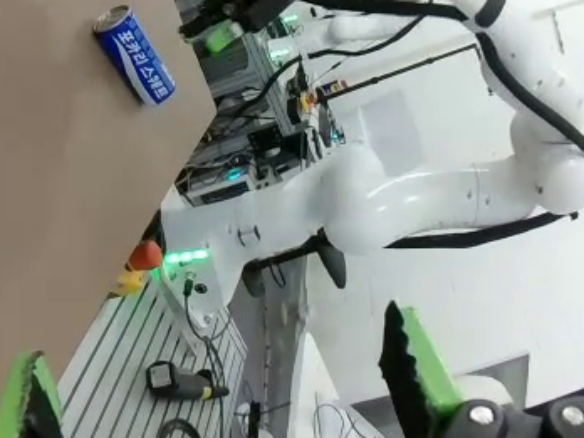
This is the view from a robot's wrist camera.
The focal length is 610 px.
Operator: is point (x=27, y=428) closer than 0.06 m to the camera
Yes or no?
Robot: No
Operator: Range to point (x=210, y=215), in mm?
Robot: 1028 mm
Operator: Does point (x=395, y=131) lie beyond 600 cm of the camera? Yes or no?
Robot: No
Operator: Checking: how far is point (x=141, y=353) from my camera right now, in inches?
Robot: 34.7 in
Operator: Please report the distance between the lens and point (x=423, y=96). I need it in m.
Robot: 4.363 m
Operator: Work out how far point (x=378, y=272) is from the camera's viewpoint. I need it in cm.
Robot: 461.1 cm
